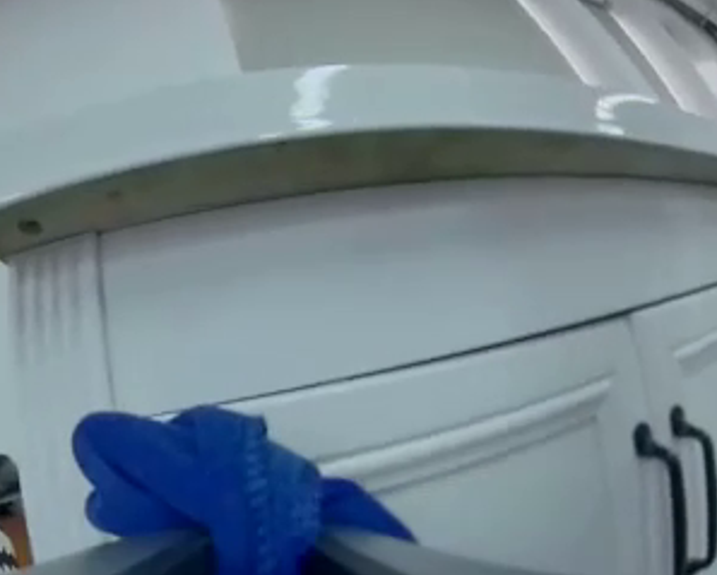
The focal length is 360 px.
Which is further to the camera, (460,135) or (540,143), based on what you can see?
(540,143)

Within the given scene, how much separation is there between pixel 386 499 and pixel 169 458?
101mm

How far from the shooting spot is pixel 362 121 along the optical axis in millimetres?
155

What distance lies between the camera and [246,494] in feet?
0.267

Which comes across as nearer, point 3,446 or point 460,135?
point 460,135

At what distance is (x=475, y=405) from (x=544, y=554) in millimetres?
93

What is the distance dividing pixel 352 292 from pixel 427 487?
0.094m

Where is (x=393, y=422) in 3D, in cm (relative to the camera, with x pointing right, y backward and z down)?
(1.7, -15.4, 5.7)

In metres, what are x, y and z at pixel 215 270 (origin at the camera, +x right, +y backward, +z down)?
(-0.063, -0.154, -0.009)

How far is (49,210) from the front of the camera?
0.117m

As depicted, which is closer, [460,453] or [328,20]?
[460,453]

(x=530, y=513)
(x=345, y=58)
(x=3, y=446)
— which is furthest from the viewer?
(x=345, y=58)

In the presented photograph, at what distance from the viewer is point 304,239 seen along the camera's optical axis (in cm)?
17.1

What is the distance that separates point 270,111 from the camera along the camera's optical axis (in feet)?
0.478

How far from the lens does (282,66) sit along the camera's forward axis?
1.123 metres

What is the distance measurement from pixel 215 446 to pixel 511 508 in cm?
15.0

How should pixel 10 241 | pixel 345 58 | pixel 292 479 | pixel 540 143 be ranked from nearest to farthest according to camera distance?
pixel 292 479
pixel 10 241
pixel 540 143
pixel 345 58

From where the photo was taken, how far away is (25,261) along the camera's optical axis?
0.126 m

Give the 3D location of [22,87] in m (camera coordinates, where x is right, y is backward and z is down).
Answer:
(-0.887, -0.696, -0.630)

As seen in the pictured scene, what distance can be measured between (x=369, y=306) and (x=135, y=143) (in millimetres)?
123

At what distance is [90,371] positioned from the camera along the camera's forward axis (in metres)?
0.122

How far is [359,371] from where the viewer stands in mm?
157

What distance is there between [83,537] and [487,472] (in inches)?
7.36
